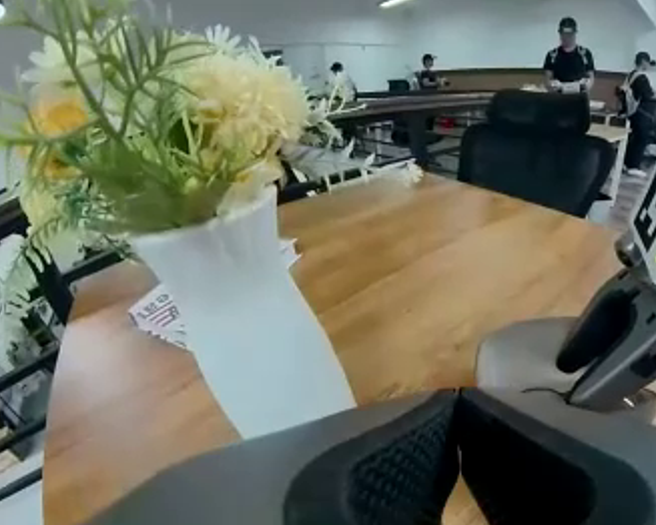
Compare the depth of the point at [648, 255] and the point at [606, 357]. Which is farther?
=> The point at [606, 357].
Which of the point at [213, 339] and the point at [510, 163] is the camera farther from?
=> The point at [510, 163].
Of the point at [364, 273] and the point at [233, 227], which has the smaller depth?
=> The point at [233, 227].
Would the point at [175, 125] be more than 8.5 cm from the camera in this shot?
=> Yes.
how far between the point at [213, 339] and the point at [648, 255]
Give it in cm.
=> 26.5 cm.
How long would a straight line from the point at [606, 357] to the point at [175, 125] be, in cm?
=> 28.2 cm.
